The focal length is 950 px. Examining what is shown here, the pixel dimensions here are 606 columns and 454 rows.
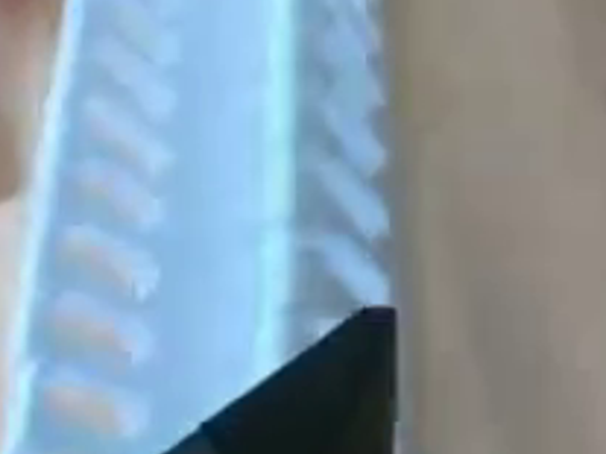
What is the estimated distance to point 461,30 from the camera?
0.22 m

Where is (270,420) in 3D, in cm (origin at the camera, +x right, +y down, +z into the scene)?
(-0.2, 1.5, 7.8)

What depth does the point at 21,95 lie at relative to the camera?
25.5cm

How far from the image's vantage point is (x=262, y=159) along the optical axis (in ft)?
0.73

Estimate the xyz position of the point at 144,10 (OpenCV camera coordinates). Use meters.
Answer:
(-0.037, -0.053, 0.237)

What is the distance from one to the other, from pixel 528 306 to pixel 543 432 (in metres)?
0.03

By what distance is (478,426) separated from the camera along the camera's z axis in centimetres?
18.2

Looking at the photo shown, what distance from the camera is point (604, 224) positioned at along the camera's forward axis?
192 millimetres

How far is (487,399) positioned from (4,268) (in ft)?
0.38

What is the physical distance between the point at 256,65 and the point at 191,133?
0.074 ft

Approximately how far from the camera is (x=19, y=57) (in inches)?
10.27

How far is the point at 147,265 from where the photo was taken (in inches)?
8.54

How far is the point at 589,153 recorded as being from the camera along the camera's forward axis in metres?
0.20

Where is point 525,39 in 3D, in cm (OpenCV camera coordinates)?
(5.3, -4.4, 21.8)

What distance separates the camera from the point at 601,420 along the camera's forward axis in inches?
6.92
